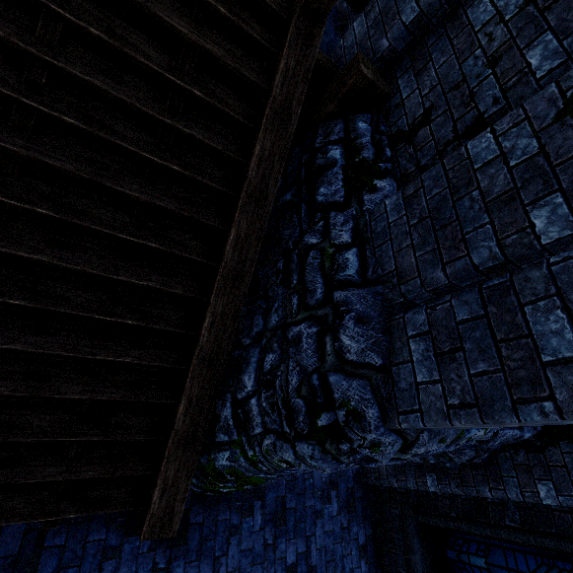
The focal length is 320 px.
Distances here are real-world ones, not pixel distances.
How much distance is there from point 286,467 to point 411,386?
1630 millimetres

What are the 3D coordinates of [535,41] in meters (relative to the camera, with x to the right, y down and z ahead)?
(1.87, -1.84, 2.39)

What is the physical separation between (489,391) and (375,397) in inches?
30.9

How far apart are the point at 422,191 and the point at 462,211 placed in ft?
1.40

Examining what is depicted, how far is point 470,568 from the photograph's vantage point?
4.56 meters

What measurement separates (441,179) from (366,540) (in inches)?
235

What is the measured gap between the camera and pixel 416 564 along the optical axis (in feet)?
15.5

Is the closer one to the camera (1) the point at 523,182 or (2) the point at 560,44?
(1) the point at 523,182

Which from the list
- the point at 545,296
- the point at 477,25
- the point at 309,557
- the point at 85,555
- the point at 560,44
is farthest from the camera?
the point at 309,557

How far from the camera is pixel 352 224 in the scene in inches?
119

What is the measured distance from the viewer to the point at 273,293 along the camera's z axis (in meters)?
3.37

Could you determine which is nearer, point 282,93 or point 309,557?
point 282,93

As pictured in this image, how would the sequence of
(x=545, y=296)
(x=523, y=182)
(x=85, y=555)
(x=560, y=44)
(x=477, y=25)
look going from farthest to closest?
1. (x=85, y=555)
2. (x=477, y=25)
3. (x=560, y=44)
4. (x=523, y=182)
5. (x=545, y=296)

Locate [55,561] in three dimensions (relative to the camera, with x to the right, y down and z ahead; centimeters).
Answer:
(-234, 280, 318)

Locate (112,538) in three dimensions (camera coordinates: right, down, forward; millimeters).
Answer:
(-1930, 2819, 3487)

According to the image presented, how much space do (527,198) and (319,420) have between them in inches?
82.6

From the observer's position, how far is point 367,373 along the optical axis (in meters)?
2.40

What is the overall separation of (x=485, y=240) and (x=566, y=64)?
1.38 meters

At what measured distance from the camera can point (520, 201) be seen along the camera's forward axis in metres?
1.91

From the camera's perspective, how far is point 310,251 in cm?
323

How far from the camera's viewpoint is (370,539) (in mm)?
5375

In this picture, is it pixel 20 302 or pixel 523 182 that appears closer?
pixel 523 182

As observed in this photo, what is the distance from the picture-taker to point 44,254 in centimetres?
265
